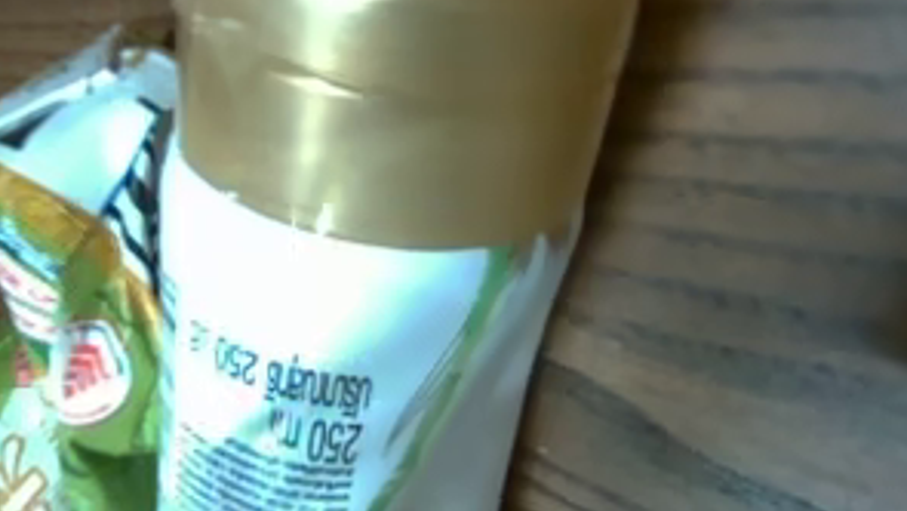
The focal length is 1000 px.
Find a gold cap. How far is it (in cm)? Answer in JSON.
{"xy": [404, 32], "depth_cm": 9.2}
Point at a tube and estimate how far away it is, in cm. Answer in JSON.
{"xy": [345, 420], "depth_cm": 10.9}
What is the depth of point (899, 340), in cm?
11.2
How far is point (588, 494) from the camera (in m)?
0.143
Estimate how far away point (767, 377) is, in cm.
12.3
